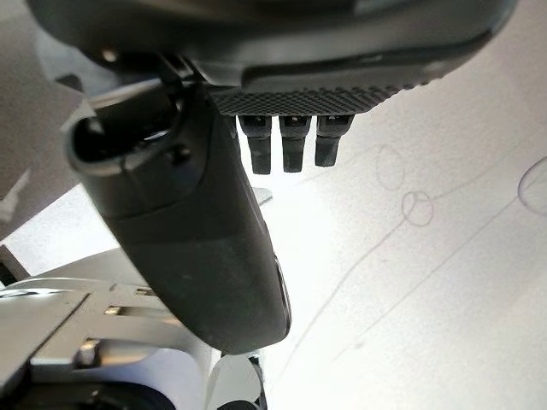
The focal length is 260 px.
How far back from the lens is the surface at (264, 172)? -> I'd say 18.6 cm.
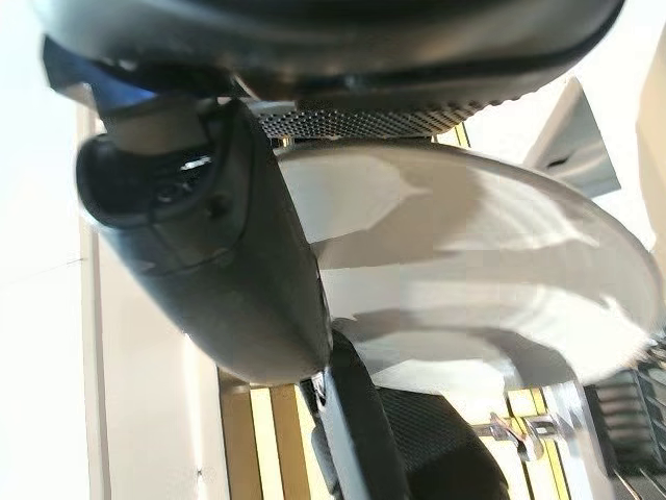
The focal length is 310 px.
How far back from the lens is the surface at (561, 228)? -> I'd say 9.6 cm.
